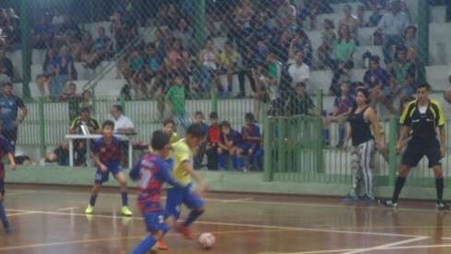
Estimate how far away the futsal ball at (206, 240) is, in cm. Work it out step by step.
Edge pixels: (207, 231), (207, 249)
Real size ≈ 22.3 cm
Apparent size = 249 − 231 = 18 px
Focal length ≈ 1060 px
Depth = focal length × real size / apparent size = 1060 × 22.3 / 18 = 1313.2 cm
